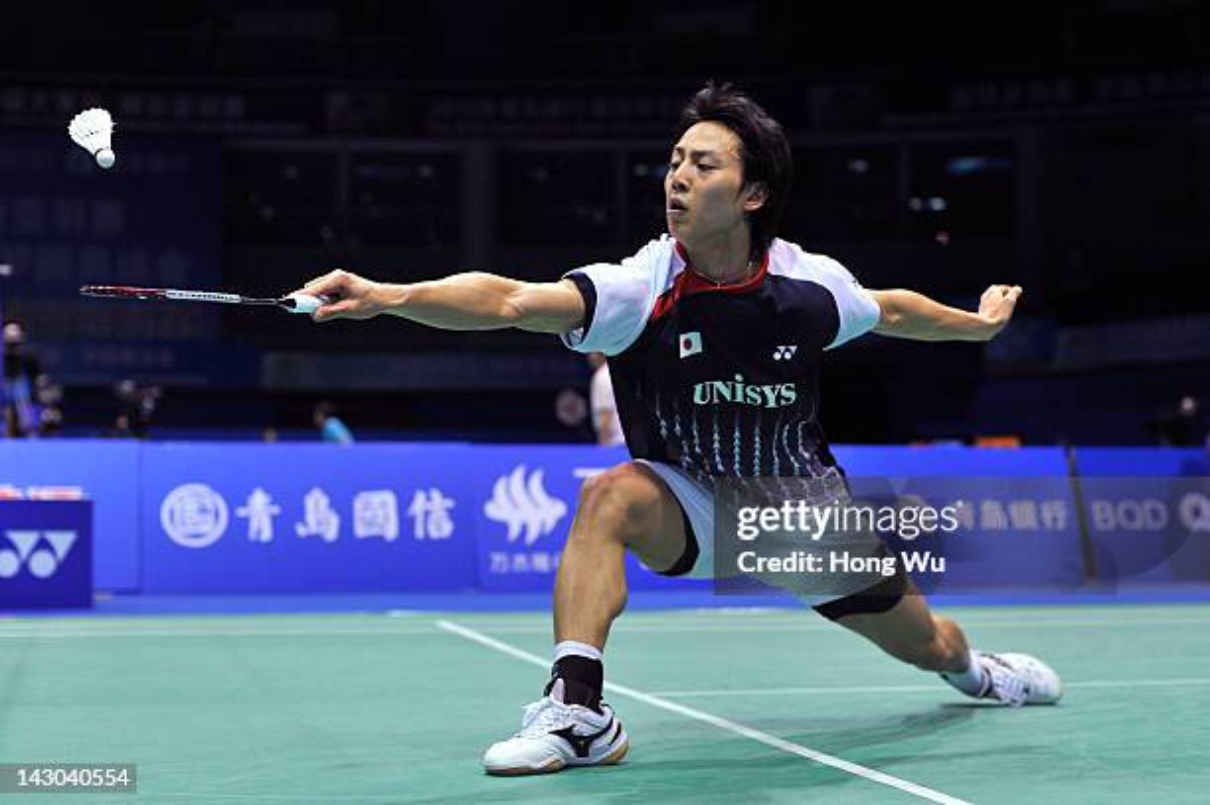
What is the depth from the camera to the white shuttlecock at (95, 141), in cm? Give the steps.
Edges: (101, 107), (101, 168)
Real span across the line of sight ≈ 14.0 cm
Span in the image = 168 - 107 = 61 px
Focal length ≈ 1730 px
Distance from the camera = focal length * real span / span in the image = 1730 * 14.0 / 61 = 397.0 cm
